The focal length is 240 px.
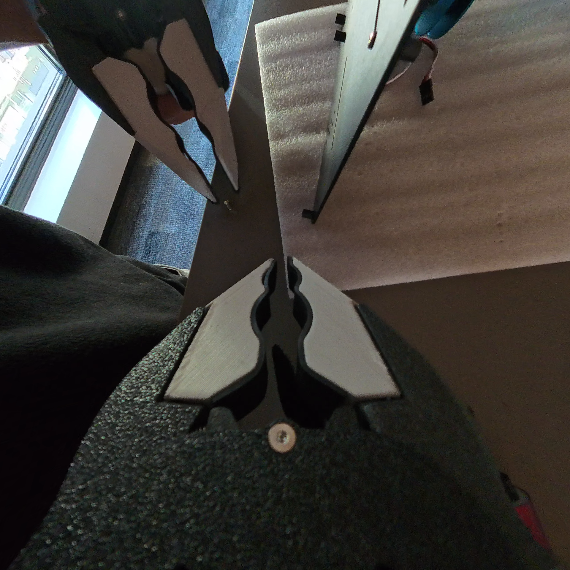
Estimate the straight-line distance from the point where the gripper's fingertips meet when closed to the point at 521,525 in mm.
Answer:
131

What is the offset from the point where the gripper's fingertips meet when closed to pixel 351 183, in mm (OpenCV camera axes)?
(50, -61, 26)

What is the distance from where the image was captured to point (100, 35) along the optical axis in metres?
0.143

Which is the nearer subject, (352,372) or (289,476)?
(289,476)

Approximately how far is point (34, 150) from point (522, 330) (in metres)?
2.101

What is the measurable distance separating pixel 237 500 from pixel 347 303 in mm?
71

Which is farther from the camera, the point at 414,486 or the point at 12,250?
the point at 12,250

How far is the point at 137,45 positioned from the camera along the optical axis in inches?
6.15

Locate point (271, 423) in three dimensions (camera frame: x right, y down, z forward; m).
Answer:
(-0.008, 0.084, 0.144)

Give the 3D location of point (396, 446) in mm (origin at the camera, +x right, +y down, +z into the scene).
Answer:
(23, 34, 50)

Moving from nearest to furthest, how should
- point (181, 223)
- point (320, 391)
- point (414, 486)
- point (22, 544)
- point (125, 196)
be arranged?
point (414, 486) < point (320, 391) < point (22, 544) < point (181, 223) < point (125, 196)

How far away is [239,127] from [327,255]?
5.68 inches

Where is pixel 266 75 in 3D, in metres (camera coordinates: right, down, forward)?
(-0.017, -0.191, 0.218)

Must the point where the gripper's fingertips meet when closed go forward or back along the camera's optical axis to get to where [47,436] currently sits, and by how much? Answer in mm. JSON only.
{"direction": "back", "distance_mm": 31}

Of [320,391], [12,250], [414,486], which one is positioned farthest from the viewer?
[12,250]

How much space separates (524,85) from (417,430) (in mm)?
273

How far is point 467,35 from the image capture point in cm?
20.2

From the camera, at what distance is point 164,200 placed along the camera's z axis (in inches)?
61.64

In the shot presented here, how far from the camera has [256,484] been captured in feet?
0.147

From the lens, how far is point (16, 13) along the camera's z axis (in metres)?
0.169

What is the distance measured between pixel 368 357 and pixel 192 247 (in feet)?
4.989

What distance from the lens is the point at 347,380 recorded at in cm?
6.8

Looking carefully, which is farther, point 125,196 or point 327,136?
point 125,196

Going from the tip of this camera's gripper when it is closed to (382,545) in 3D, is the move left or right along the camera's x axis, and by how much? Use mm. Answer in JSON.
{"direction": "right", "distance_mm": 16}

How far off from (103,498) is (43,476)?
0.408 feet

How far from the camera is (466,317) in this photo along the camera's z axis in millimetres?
147

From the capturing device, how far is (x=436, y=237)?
0.161m
